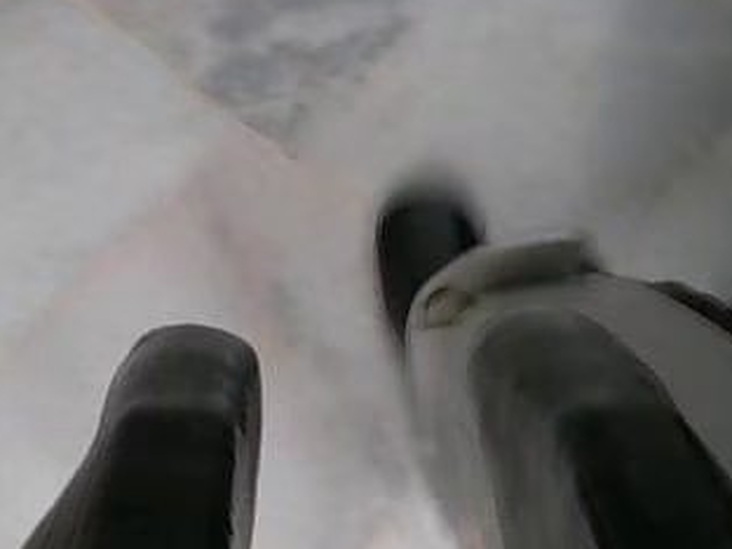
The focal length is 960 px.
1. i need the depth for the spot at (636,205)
around 25.1 inches
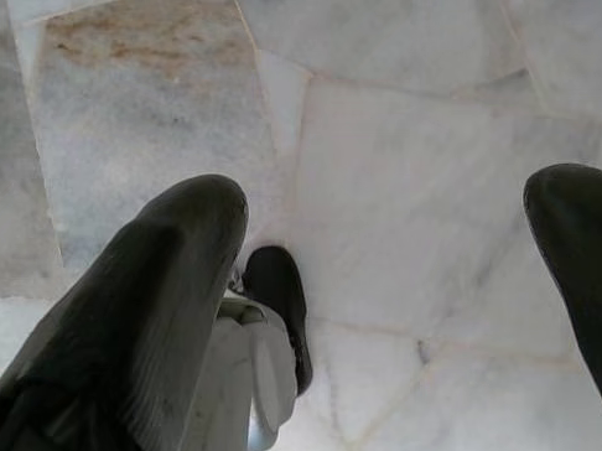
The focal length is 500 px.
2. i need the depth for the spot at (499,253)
around 25.4 inches
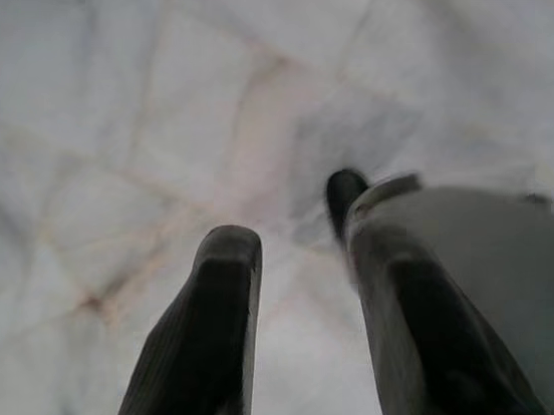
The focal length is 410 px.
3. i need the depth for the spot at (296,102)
around 24.0 inches
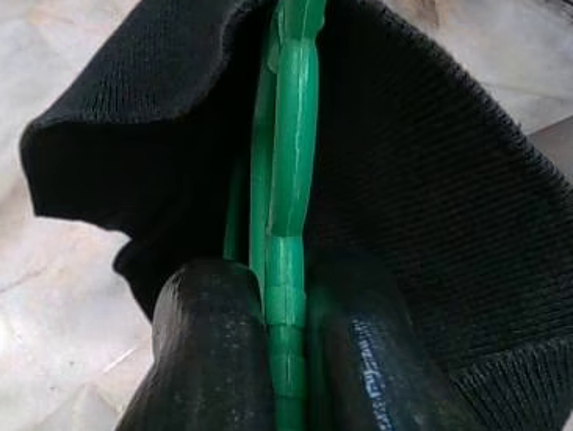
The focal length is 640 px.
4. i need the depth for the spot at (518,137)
around 3.8 inches
